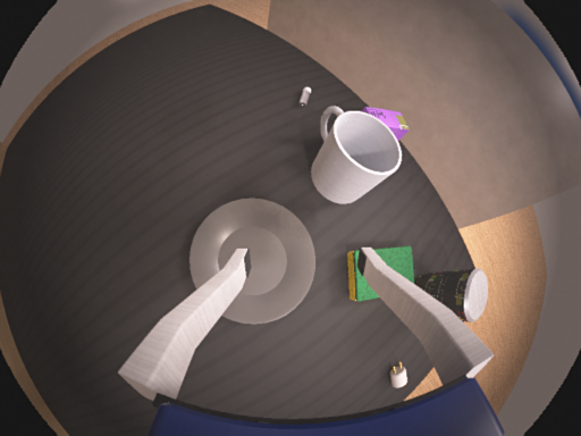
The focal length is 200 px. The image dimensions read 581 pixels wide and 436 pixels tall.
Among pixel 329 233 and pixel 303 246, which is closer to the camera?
pixel 303 246

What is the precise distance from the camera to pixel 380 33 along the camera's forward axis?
411 millimetres

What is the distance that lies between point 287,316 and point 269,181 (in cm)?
18.1

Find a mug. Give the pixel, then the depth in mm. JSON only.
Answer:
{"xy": [362, 148], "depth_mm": 266}

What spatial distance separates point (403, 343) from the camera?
9.44 inches

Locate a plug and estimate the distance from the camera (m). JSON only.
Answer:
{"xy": [398, 376], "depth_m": 0.202}

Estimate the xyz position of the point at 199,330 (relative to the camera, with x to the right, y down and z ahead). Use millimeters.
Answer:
(-47, 58, 82)

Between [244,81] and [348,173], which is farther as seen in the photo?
[244,81]

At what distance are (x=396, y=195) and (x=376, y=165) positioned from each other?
83mm

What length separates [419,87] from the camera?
456 millimetres

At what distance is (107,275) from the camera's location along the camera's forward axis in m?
0.194

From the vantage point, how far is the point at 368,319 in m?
0.243

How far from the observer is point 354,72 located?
61.8cm

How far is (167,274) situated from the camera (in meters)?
0.216

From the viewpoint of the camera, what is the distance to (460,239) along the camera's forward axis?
31.1cm

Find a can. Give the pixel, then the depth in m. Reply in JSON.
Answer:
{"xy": [457, 291], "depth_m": 0.175}

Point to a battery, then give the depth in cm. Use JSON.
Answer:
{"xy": [304, 97], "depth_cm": 30.7}

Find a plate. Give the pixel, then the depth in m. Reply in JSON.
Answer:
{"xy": [269, 253], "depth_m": 0.242}

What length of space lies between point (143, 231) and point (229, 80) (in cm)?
31.5

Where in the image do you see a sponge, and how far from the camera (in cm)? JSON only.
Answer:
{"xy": [392, 258], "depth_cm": 24.5}

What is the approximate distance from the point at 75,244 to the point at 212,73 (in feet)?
1.373

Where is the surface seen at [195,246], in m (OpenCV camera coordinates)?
(-0.114, 0.035, 0.218)
